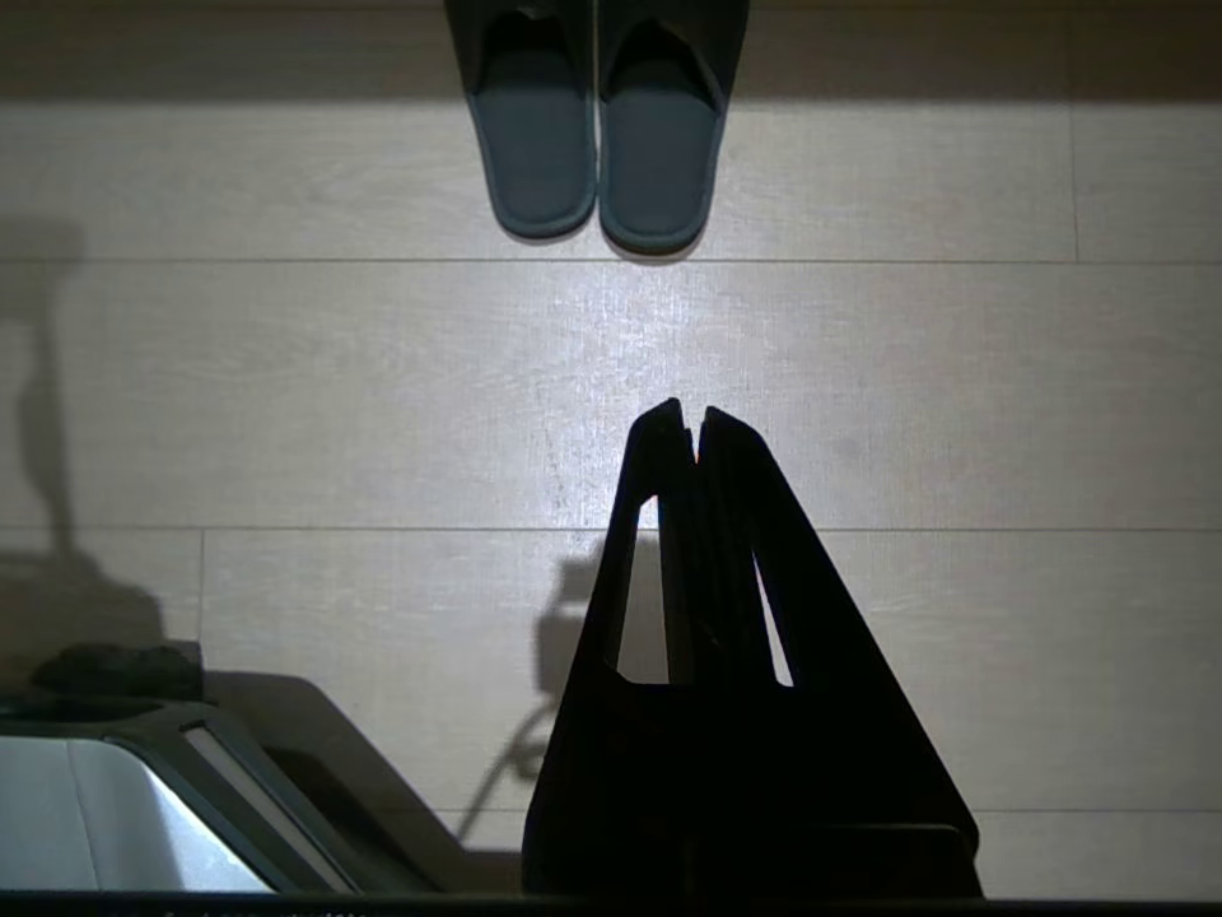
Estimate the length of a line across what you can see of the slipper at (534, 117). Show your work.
True span ≈ 8.7 cm
Edge pixels: (473, 119), (592, 116)
Apparent span = √((592 - 473)² + (119 - 116)²) = 119 px
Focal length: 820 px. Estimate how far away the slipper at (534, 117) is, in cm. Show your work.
Distance = focal length · true span / apparent span = 820 · 8.7 / 119 = 59.9 cm
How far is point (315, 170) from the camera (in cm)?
61.2
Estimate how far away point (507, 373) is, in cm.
60.2
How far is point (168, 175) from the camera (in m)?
0.610
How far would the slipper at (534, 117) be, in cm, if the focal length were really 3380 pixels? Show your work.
Distance = focal length · true span / apparent span = 3380 · 8.7 / 119 = 247.1 cm
